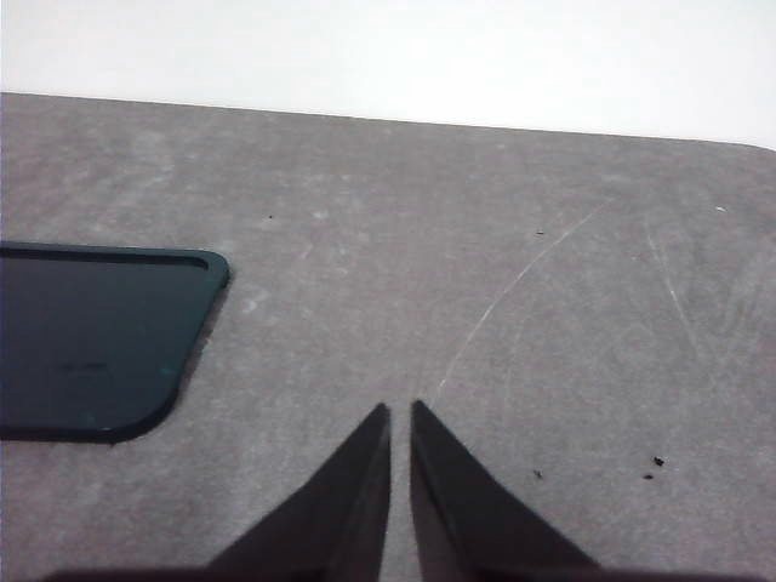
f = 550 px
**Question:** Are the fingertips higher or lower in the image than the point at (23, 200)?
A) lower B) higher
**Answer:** A) lower

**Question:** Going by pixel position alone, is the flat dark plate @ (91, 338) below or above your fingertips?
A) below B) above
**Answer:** B) above

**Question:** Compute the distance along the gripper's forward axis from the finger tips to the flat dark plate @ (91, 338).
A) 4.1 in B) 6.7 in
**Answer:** B) 6.7 in

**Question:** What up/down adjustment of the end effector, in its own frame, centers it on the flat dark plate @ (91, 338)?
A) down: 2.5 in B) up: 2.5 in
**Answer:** A) down: 2.5 in

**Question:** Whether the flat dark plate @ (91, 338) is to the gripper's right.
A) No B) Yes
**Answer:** A) No

